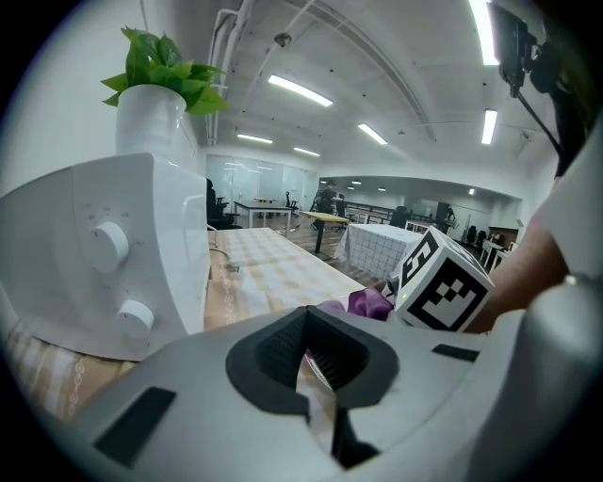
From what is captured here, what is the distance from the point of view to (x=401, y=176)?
373.1 cm

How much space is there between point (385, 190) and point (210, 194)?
4.963 m

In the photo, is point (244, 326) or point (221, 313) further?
point (221, 313)

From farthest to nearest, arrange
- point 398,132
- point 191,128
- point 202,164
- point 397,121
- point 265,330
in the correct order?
1. point 202,164
2. point 398,132
3. point 397,121
4. point 191,128
5. point 265,330

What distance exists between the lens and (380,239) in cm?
114.1

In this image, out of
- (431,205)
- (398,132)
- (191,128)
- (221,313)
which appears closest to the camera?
(221,313)

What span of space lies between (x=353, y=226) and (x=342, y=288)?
1095 millimetres

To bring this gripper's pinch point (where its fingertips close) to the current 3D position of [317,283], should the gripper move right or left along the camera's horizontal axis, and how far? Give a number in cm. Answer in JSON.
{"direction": "right", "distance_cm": 3.1}

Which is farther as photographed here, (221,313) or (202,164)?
(202,164)

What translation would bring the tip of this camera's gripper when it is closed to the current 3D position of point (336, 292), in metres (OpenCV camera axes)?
(0.077, 0.086, 0.242)

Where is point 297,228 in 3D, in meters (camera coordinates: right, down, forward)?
(-0.199, -0.316, 4.259)

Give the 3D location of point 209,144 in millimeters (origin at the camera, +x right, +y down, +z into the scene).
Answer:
(-3230, -3241, 3830)

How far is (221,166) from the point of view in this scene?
4289 millimetres

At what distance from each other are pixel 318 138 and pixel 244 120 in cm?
290.0

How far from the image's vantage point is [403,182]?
12.788 feet

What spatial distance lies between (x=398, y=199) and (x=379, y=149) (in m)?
1.787

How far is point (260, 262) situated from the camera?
18.37 inches

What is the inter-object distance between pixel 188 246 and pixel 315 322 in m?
0.195

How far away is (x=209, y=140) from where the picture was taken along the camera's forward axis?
355.4cm

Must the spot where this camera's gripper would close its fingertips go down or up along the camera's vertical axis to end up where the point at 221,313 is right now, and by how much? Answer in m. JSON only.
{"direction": "down", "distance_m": 0.091}

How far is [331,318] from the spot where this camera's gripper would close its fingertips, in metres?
0.031

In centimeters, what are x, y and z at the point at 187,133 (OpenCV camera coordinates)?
(-240.4, -217.9, 202.5)

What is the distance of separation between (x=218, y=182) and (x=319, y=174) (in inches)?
155.03

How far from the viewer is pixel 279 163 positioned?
205.13 inches

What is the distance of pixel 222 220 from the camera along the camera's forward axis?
1.989 meters

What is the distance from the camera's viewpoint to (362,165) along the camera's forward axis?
4471mm

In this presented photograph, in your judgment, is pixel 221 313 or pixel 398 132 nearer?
pixel 221 313
